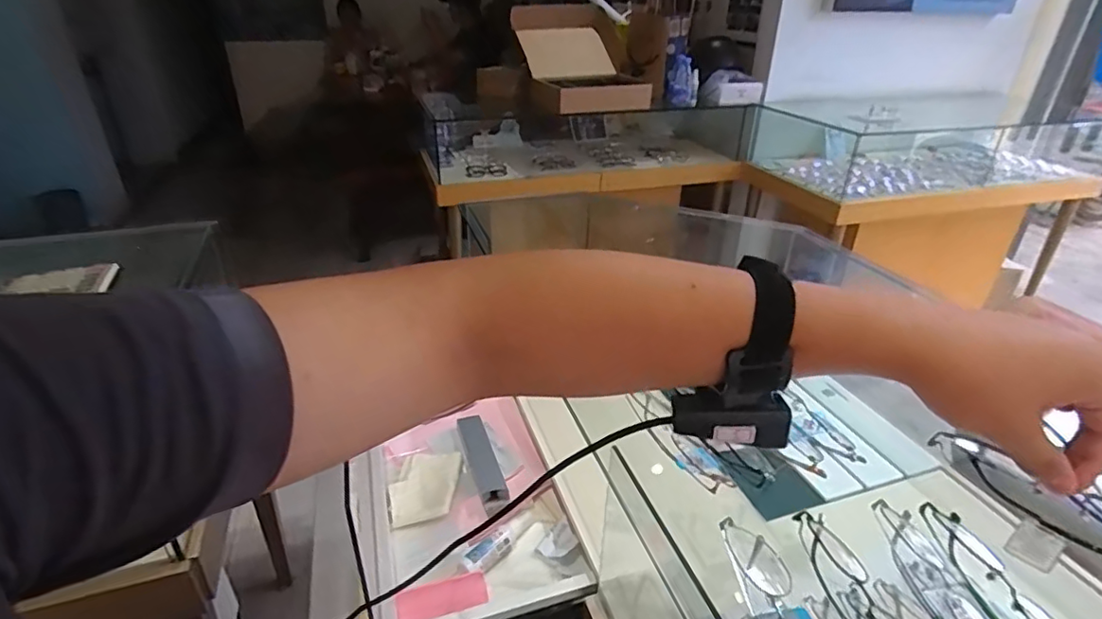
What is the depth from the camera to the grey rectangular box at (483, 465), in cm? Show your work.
Edges: (465, 416), (500, 509)
Physical size across the line of sight ≈ 14.6 cm
Size in the image = √((500 − 465)² + (509 − 416)²) = 99 px
Focal length ≈ 570 px
Distance from the camera = focal length × physical size / size in the image = 570 × 14.6 / 99 = 84.1 cm
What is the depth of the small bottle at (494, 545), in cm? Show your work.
Edges: (465, 569), (535, 517)
Physical size across the line of sight ≈ 10.9 cm
Size in the image = √((535 − 465)² + (569 − 517)²) = 87 px
Distance from the camera = focal length × physical size / size in the image = 570 × 10.9 / 87 = 71.4 cm
